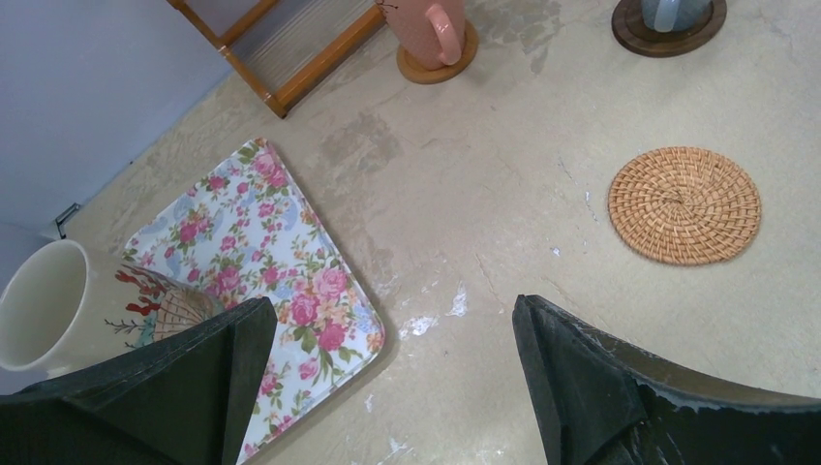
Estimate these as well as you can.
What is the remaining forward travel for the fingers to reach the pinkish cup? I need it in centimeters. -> Around 30.0 cm.
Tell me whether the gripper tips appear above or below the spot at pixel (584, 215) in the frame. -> Below.
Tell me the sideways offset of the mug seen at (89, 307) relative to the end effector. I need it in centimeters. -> Left 21.4 cm.
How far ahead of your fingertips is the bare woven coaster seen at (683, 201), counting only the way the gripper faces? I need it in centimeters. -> Around 14.5 cm.
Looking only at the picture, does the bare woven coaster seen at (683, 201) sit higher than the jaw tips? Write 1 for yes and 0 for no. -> 1.
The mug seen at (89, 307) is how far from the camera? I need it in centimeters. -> Around 27.9 cm.
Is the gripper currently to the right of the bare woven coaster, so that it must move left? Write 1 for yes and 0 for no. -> 0
